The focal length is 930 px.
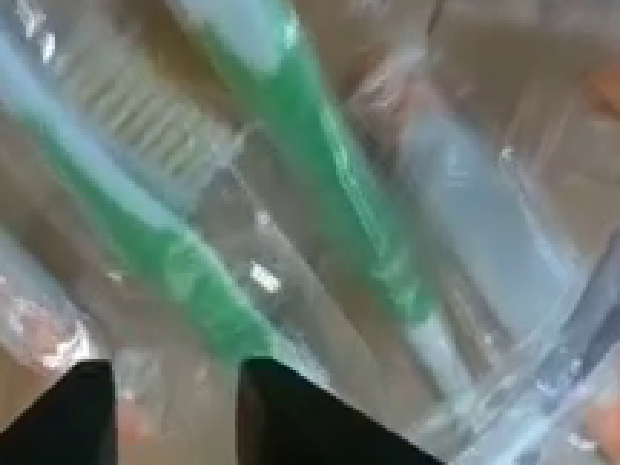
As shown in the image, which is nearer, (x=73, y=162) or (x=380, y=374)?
(x=73, y=162)

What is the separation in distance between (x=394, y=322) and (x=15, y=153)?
0.223 ft

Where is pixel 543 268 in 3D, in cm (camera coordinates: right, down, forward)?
(3.6, 0.6, 16.1)

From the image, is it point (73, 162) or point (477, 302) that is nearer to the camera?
point (73, 162)

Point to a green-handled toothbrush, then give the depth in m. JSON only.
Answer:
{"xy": [291, 107], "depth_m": 0.141}

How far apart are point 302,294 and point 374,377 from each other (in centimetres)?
2.0

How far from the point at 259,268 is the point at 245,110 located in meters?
0.026

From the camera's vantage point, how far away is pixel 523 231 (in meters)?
0.159

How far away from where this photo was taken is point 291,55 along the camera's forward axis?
0.139 meters

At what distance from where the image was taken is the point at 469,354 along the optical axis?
0.542 ft

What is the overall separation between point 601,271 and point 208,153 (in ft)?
0.201

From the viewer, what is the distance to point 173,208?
0.145 metres

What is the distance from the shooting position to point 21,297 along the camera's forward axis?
0.141 m

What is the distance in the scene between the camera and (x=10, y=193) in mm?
138

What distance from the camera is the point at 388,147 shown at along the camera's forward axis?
0.502ft

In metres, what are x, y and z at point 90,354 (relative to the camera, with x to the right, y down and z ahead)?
(-0.035, 0.020, 0.147)

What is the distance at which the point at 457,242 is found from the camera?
0.516 ft
